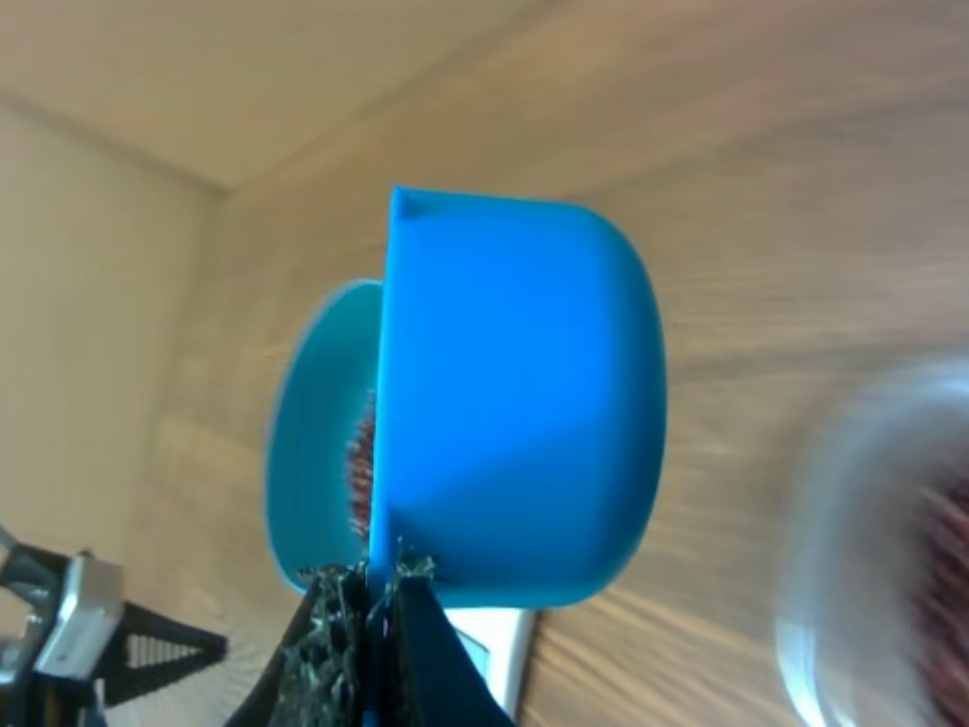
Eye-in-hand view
Along the gripper's pointing direction, would the small blue scoop at <517, 352> lie beyond a 37 millimeters advance?
no
Tell me how to nudge the arm so it's aiming right at the small blue scoop at <517, 352>. Give it in mm. Just the number. Use signs: + is right and up.
(20, 31)
